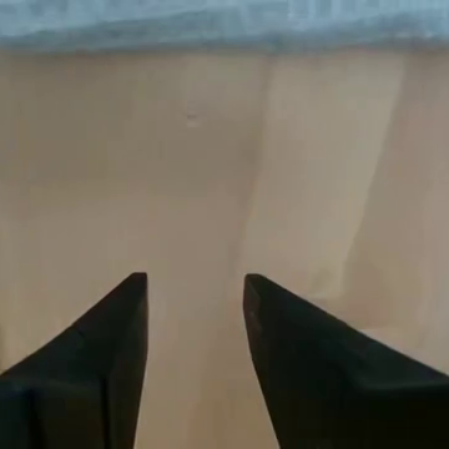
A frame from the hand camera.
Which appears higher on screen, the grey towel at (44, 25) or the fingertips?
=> the grey towel at (44, 25)
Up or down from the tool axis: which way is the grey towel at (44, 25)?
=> up
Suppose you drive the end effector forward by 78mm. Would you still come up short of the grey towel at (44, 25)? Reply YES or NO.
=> NO
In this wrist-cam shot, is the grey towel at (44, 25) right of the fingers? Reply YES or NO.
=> NO
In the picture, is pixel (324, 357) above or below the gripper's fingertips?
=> below
